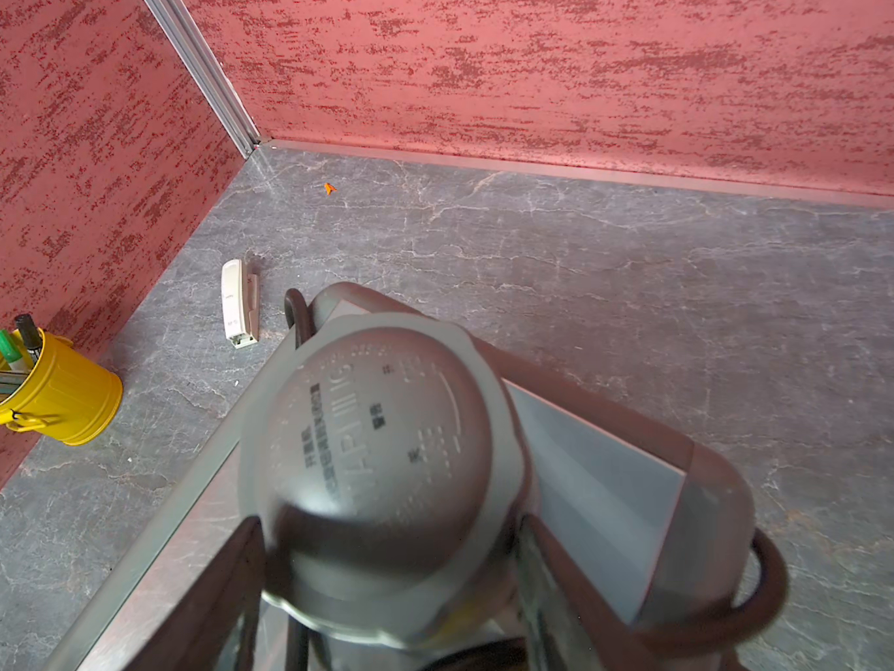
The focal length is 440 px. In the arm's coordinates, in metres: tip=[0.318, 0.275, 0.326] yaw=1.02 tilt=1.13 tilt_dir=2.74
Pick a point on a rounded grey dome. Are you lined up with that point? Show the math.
Rounded grey dome: at (377, 455)
Going straight down, the gripper lands at: (387, 546)
Offset right in the image: about 0.003 m
Offset up in the image: about 0.014 m
Image right, in the arm's axes = (cos(yaw), sin(yaw)) = (cos(1.02), sin(1.02)) = (0.523, 0.852)
Image up, in the arm's axes = (-sin(yaw), cos(yaw)) = (-0.852, 0.523)
Move = offset right * image right + offset up * image up = 0.003 * (0.523, 0.852) + 0.014 * (-0.852, 0.523) = (-0.010, 0.010) m
Goal = tip + move = (0.318, 0.275) + (-0.010, 0.010) = (0.308, 0.285) m
Length of the move = sqrt((-0.010)^2 + 0.010^2) = 0.014 m
Lined up (within 0.02 m)? 0.014 < 0.02, so yes
